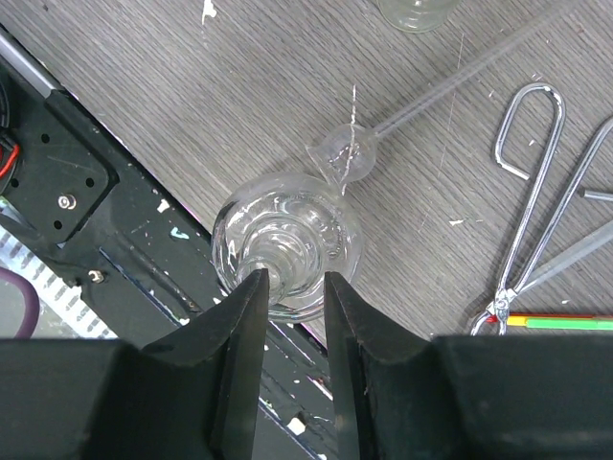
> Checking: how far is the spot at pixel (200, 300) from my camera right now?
25.7 cm.
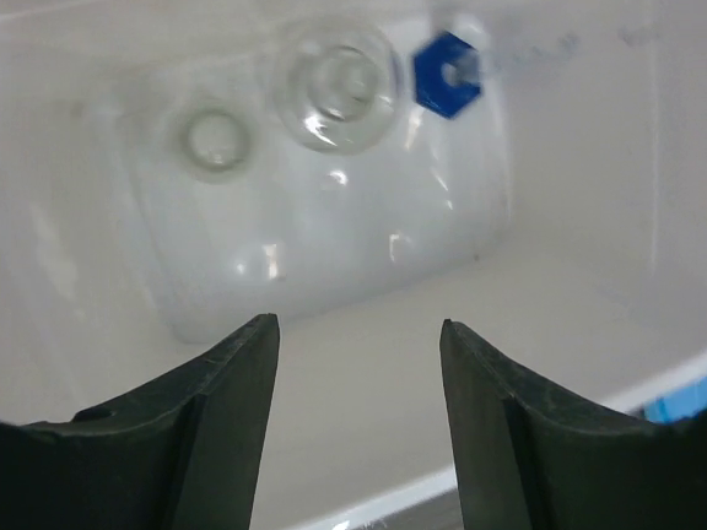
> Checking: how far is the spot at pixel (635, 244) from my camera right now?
27.4 cm.
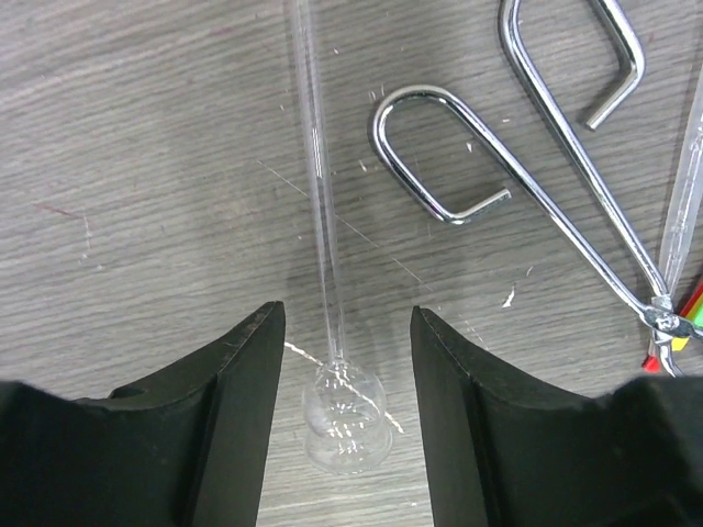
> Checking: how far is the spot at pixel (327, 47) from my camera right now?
12.9 cm.
